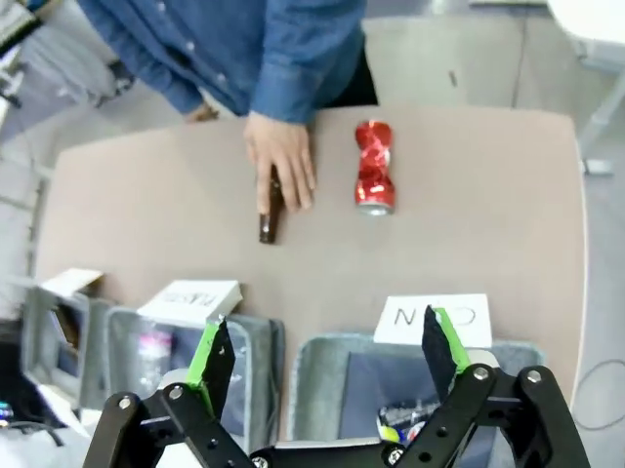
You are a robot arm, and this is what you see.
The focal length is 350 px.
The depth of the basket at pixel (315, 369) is 17.3 inches.
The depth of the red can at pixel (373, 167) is 18.6 inches.
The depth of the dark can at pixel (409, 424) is 15.0 inches.
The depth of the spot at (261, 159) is 20.1 inches.
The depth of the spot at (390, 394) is 17.2 inches.
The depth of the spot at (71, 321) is 25.4 inches.
